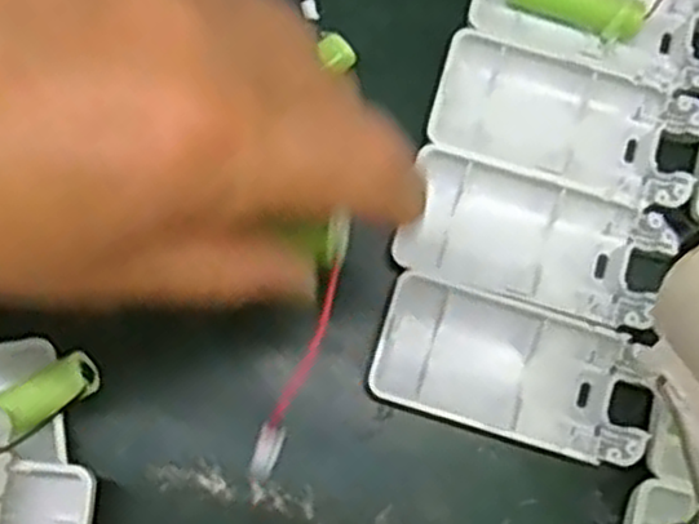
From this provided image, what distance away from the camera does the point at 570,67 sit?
1.134ft

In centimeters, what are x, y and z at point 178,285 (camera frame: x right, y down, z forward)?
(-4.0, 0.6, 22.4)

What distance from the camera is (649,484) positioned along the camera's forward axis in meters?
0.319

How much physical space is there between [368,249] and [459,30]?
8.7 centimetres

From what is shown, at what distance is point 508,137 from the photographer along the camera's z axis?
354mm

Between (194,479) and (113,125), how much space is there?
0.571 feet

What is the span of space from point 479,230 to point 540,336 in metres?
0.043

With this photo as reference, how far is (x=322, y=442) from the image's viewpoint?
1.077 feet

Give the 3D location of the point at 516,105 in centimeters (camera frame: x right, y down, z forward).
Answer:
(6.1, -5.7, 35.1)

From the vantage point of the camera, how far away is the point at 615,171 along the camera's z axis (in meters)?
0.352

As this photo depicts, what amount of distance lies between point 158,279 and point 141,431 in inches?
4.86

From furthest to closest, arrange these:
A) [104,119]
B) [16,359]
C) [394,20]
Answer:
[394,20] > [16,359] > [104,119]

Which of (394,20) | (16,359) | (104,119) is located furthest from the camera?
(394,20)

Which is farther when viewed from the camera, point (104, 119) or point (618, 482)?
point (618, 482)

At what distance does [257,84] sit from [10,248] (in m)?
0.061

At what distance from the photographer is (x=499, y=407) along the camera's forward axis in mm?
332

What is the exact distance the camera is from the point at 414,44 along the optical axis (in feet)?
1.144

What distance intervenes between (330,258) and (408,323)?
0.280 ft

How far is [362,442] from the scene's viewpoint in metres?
0.330

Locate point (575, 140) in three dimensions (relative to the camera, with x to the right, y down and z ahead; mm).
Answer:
(83, -45, 352)

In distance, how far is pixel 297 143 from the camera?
0.194 m

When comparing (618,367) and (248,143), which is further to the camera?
(618,367)

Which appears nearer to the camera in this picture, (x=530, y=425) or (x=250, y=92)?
(x=250, y=92)
